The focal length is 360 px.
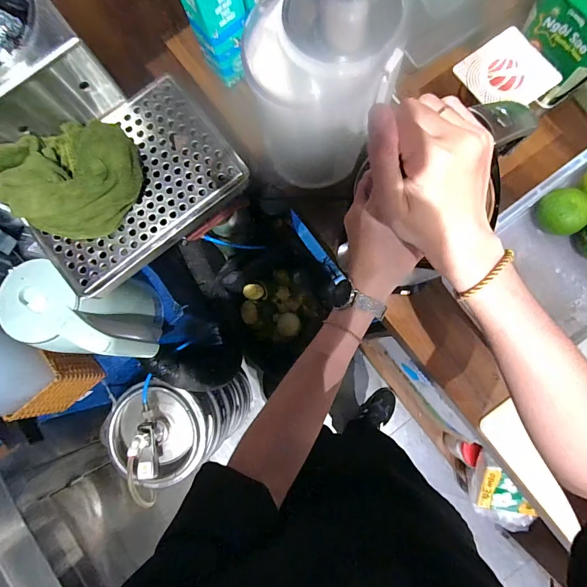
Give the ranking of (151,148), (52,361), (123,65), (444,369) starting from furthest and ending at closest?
(123,65) → (52,361) → (444,369) → (151,148)

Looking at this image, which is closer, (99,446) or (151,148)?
(151,148)

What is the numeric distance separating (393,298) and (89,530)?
2.633 feet

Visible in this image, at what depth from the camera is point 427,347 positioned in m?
0.577

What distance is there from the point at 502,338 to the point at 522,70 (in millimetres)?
417

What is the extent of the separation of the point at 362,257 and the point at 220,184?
0.599 feet

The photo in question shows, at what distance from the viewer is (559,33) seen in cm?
51.1

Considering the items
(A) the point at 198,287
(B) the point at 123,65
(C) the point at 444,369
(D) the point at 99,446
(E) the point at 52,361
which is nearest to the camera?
(C) the point at 444,369

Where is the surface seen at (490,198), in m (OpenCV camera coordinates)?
(0.216, -0.103, 0.395)

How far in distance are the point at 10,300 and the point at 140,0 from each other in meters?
0.567

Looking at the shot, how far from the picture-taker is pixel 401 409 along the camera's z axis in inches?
51.45

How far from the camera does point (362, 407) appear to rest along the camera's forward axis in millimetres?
1298

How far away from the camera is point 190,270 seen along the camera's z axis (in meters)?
0.995

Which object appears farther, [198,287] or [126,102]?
[198,287]

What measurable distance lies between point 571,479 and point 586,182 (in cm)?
49.2

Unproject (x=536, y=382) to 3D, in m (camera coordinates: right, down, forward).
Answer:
(0.172, 0.063, 0.254)

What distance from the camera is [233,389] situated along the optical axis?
110.5 cm

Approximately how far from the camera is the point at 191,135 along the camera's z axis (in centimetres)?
41.0

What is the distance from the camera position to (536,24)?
1.719 ft

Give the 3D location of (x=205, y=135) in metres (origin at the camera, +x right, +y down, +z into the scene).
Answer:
(-0.101, -0.179, 0.407)

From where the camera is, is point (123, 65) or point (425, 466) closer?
point (123, 65)

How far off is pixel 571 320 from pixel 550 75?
0.351m

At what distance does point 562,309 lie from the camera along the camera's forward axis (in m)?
0.563
